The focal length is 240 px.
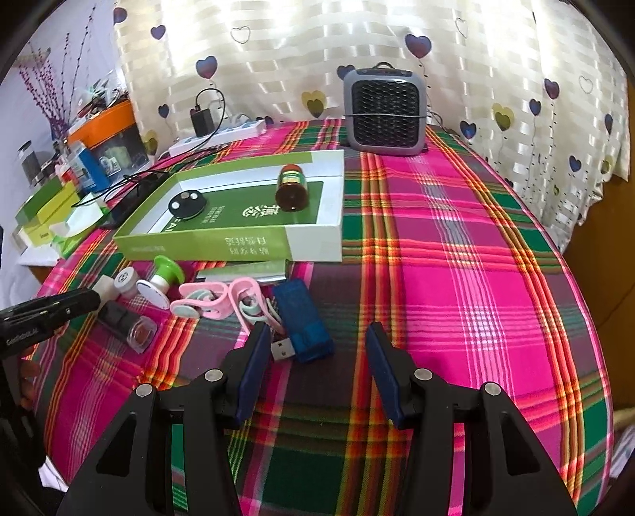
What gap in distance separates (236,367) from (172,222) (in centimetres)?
24.7

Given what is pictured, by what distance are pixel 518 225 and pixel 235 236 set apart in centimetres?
28.2

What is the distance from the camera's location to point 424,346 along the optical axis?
13.0 cm

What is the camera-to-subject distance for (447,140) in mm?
389

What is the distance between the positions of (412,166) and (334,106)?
0.335 metres

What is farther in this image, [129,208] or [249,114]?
[249,114]

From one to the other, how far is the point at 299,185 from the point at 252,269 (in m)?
0.093

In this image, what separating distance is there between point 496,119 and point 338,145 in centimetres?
46.2

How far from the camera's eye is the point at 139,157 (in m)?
0.508

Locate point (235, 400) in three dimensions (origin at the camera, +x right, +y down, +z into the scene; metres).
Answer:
(-0.026, 0.044, 0.068)

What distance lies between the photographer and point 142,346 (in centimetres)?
14.0

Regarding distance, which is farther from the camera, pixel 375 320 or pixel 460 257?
pixel 460 257

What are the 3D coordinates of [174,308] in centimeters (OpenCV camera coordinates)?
(-10.2, 3.0, 15.3)

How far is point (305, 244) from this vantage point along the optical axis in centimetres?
17.4

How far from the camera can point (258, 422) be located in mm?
110

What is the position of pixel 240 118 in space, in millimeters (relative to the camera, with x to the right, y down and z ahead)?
(-186, -365, 506)

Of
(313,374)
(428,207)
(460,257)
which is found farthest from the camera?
(428,207)

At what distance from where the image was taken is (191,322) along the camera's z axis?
0.160m

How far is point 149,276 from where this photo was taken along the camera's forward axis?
20.0cm

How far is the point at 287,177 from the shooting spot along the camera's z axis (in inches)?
8.77

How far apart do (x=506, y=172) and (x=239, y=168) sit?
0.687m

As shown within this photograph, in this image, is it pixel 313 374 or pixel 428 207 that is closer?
pixel 313 374

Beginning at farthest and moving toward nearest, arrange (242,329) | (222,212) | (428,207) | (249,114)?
(249,114)
(222,212)
(428,207)
(242,329)
